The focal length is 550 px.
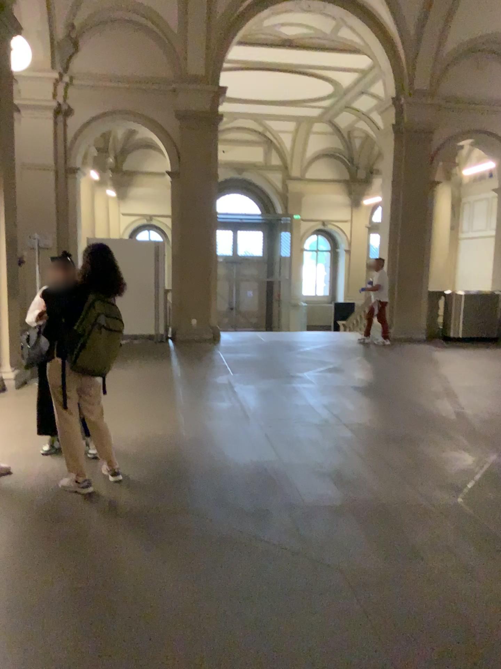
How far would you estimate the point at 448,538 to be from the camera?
123 inches

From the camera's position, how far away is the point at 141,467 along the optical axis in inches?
161

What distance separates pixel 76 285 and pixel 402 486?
256 centimetres

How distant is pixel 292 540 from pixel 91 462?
1721 millimetres

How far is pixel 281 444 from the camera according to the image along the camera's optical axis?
4.68 metres

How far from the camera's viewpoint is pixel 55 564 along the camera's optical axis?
2773 millimetres

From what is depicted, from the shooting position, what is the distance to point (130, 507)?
343 cm

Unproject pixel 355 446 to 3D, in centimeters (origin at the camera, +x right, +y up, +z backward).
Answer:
(87, -96, -466)

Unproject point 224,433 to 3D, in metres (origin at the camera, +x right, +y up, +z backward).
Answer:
(-0.24, -0.90, -4.92)

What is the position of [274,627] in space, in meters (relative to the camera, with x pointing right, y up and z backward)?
(0.09, -1.23, -2.33)

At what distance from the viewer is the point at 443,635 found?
7.54 feet

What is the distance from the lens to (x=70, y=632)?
227 centimetres

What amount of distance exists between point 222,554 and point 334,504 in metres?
0.94

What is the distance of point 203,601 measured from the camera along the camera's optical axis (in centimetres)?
249

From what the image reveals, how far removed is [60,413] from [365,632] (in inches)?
87.4

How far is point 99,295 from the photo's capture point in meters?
3.43
